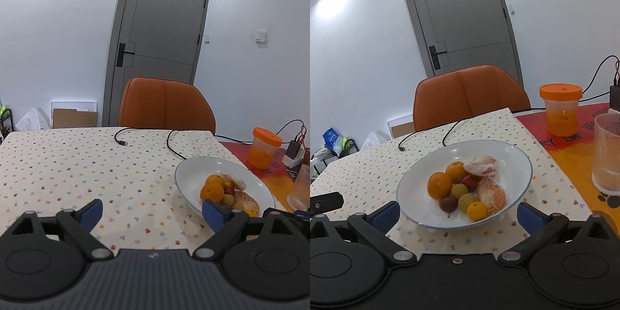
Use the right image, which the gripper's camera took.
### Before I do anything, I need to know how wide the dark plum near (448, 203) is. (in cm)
2.7 cm

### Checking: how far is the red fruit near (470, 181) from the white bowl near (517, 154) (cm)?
8.9 cm

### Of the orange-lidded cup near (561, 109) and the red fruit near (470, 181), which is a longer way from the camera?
the orange-lidded cup

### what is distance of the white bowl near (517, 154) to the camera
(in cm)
29.0 cm

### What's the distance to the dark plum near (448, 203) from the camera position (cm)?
25.0 cm

